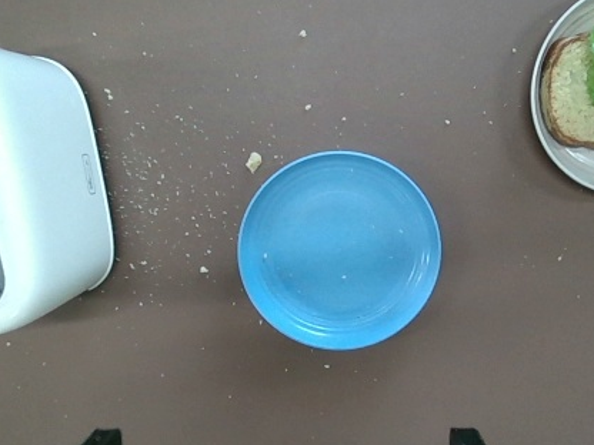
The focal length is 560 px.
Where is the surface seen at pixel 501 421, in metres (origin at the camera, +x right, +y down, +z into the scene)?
(0.221, 0.214, 0.579)

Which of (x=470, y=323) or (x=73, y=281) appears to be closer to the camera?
(x=73, y=281)

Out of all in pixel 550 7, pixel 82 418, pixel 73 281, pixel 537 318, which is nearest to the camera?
pixel 73 281

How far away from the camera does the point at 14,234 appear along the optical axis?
408mm

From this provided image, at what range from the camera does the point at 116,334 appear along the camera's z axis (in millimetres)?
587

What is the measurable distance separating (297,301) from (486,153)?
24.0cm

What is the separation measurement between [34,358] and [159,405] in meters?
0.14

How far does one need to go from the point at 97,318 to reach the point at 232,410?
6.75 inches

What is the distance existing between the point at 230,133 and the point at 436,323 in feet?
0.94

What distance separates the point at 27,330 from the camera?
1.940 ft

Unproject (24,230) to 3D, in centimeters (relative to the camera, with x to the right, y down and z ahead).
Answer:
(-19.8, 0.6, 41.2)

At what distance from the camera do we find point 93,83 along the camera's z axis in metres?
0.55

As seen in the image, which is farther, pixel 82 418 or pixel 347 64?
pixel 82 418

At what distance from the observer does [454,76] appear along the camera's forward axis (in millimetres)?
529

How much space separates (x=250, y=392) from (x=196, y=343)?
79 mm

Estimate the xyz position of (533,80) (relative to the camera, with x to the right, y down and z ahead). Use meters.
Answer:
(0.221, -0.133, 0.506)

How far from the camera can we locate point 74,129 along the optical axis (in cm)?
50.4

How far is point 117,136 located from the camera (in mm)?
555

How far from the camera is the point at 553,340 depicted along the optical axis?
0.56 m

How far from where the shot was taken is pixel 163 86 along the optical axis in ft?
1.79

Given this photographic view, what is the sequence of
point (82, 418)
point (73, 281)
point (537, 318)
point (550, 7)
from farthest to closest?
point (82, 418) → point (537, 318) → point (550, 7) → point (73, 281)

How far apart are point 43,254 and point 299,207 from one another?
23.3cm

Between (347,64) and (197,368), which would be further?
(197,368)
